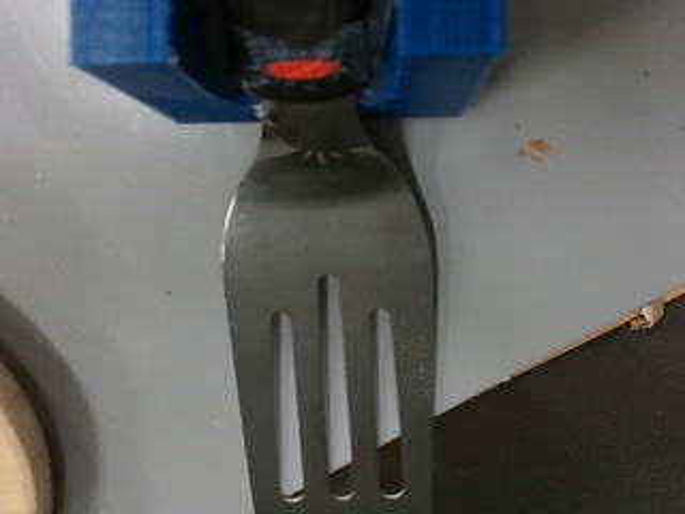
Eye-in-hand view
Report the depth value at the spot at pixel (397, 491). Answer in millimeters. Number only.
154
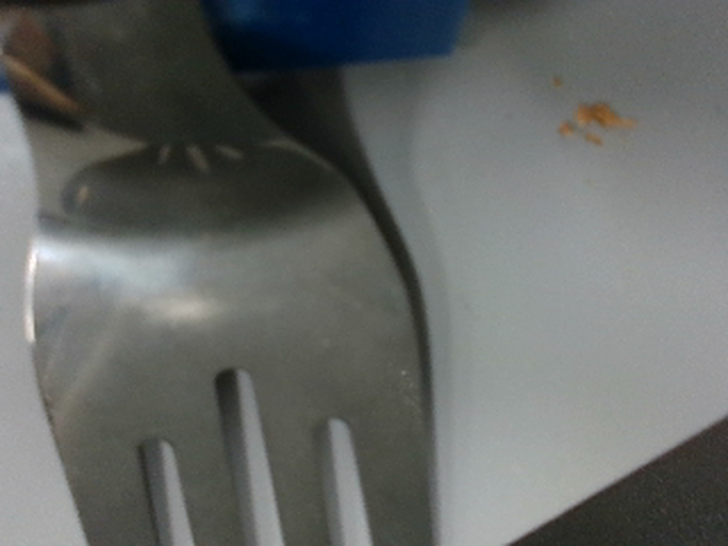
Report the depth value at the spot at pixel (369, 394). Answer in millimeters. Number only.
81
